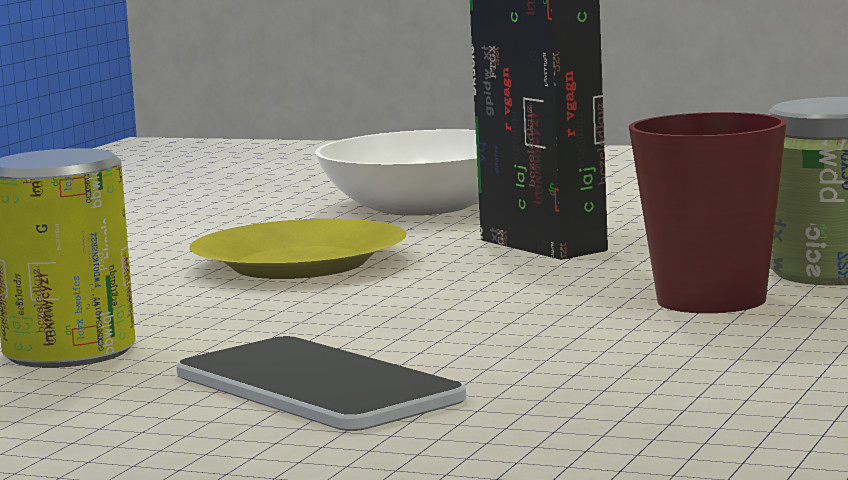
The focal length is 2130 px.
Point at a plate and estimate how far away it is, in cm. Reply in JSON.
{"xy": [298, 245], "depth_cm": 143.0}
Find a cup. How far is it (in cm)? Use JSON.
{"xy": [709, 206], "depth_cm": 118.4}
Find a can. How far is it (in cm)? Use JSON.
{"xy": [64, 259], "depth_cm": 114.4}
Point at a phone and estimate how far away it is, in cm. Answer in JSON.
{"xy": [321, 382], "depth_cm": 107.0}
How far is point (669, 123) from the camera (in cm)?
125.2
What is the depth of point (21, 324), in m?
1.16
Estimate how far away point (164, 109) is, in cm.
519.6
